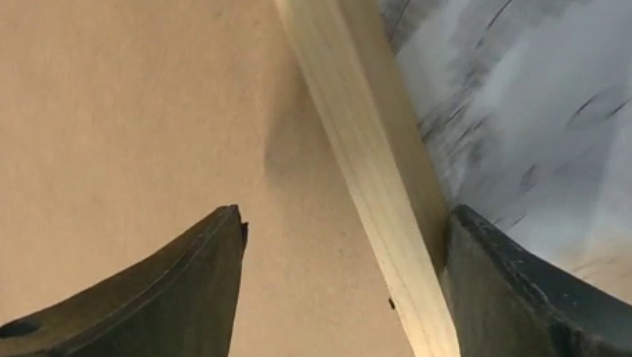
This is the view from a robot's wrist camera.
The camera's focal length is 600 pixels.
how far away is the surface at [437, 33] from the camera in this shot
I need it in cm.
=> 13.0 centimetres.
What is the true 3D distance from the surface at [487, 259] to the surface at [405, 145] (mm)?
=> 43 millimetres.
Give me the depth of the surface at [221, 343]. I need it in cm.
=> 12.8 centimetres.
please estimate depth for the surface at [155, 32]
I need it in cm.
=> 16.6 centimetres.
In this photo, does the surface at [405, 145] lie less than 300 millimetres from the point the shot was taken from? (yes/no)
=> Yes.
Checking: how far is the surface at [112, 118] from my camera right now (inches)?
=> 7.6 inches.
